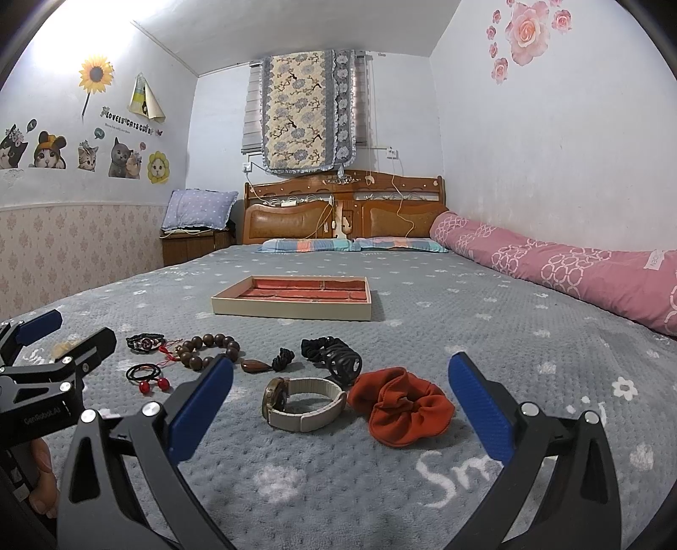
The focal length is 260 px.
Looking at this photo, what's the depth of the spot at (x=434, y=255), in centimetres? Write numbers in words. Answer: One hundred fifty centimetres
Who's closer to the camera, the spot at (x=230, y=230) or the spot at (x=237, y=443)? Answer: The spot at (x=237, y=443)
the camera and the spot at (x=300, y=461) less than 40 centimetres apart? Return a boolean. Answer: True
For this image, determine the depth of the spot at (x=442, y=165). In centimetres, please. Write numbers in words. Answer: Two hundred thirteen centimetres
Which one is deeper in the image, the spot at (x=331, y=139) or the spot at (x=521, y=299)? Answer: The spot at (x=331, y=139)
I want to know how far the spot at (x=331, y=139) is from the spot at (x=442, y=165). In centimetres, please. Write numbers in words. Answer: One hundred five centimetres
